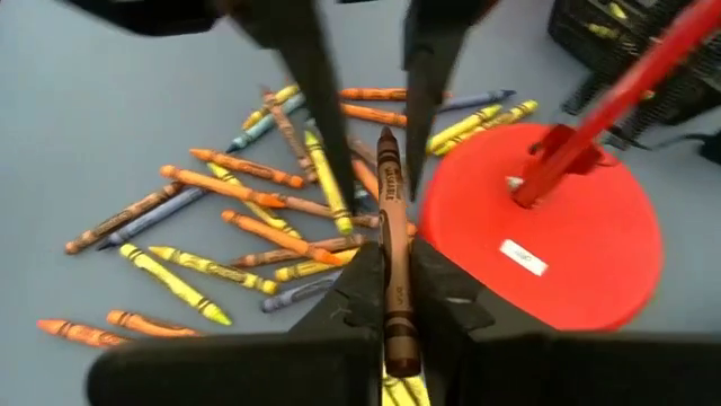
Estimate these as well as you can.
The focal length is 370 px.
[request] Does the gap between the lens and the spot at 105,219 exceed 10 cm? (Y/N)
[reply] Y
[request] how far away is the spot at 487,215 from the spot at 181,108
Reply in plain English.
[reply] They're about 24.9 cm apart.
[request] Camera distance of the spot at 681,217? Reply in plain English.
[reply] Roughly 25.6 cm.
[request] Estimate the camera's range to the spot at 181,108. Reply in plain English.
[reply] About 29.5 cm.
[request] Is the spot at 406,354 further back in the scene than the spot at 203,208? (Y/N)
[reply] N
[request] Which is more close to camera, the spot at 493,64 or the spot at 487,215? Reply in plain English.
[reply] The spot at 487,215, by the look of it.
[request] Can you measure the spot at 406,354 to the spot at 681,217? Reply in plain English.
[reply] Somewhere around 27.6 cm.
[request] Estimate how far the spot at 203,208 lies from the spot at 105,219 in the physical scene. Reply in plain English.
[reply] I get 7.0 cm.
